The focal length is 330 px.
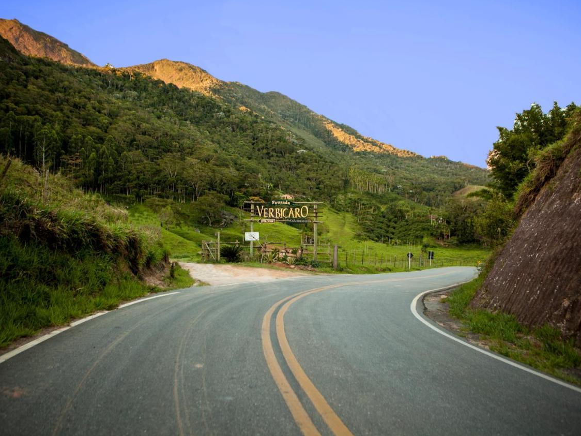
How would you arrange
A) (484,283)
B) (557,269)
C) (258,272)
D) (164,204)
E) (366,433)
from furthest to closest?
(164,204) → (258,272) → (484,283) → (557,269) → (366,433)

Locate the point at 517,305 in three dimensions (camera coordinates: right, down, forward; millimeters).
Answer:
(4466, 1727, 6570)

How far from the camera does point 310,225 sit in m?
77.7

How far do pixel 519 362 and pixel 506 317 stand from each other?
219 cm

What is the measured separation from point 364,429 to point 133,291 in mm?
7917

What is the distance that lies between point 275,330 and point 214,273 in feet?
44.6

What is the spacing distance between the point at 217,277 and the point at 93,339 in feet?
39.4

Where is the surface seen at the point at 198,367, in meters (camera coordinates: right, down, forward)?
(-1.03, 1.67, 3.61)

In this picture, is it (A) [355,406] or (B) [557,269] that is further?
(B) [557,269]

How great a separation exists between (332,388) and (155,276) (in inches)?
403

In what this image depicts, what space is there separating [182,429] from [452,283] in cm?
1923

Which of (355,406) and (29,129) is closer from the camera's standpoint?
(355,406)

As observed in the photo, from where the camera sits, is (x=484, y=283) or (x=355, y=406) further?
(x=484, y=283)

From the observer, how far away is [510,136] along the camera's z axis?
18801mm

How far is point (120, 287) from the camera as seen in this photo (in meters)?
8.60

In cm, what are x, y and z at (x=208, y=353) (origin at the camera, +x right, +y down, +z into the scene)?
(-104, 172, 410)

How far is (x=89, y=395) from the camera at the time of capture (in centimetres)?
284

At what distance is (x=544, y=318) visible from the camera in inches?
222

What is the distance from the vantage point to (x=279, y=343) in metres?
4.67

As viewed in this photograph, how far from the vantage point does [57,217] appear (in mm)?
7487

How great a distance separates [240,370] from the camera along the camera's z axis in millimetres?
3568

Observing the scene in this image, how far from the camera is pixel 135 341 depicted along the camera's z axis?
14.8ft

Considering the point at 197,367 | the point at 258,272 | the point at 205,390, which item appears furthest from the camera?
the point at 258,272
